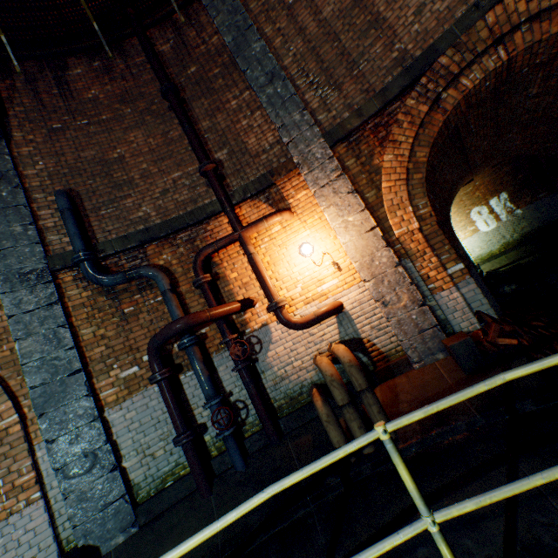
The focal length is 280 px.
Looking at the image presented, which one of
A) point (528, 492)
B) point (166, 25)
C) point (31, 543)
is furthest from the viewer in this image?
point (166, 25)

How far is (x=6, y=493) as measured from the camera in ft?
11.7

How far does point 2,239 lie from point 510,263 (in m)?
19.8

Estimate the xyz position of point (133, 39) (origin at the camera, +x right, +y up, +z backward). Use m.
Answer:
(-3.42, 5.64, -6.57)

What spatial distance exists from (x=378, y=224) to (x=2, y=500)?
6.80m

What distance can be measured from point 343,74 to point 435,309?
4651 millimetres

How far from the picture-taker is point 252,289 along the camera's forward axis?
17.5 feet

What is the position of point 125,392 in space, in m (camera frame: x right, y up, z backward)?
(-2.52, -1.86, -4.56)

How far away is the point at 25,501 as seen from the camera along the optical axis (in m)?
3.62

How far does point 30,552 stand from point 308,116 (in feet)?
25.3

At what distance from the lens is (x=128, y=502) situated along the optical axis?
396 cm

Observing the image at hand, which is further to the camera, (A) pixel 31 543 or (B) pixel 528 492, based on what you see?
(A) pixel 31 543

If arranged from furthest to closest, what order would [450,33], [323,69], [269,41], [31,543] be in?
[269,41], [323,69], [450,33], [31,543]

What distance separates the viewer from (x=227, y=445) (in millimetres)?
4410

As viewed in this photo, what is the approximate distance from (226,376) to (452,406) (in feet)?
11.3

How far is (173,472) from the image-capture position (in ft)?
14.4

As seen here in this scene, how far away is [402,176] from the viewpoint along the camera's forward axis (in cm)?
478

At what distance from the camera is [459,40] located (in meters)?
4.22

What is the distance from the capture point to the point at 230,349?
466 cm

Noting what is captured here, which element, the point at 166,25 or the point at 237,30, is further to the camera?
the point at 166,25

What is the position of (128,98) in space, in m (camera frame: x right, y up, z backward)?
(-3.36, 4.04, -6.23)

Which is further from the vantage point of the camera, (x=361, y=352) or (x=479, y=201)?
(x=479, y=201)

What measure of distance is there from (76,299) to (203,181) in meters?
3.22
